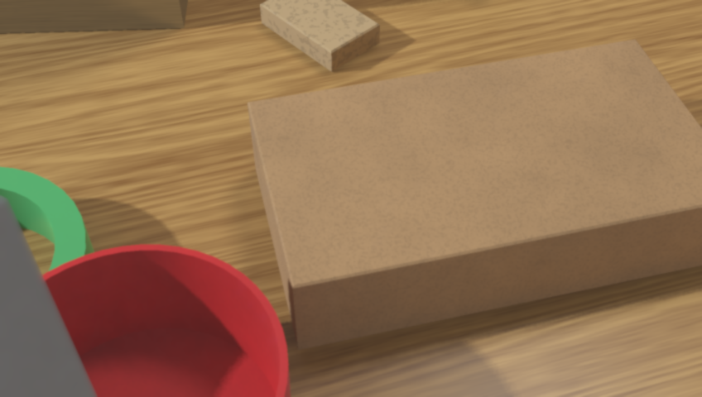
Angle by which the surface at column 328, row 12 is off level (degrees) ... 0 degrees
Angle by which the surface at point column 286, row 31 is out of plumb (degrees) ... 0 degrees
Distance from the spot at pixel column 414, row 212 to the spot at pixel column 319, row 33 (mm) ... 150 millimeters
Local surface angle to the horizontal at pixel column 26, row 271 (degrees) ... 90 degrees
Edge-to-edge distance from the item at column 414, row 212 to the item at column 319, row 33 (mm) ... 57 millimeters
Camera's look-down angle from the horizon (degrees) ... 48 degrees
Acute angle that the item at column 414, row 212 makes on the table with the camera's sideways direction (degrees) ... 14 degrees
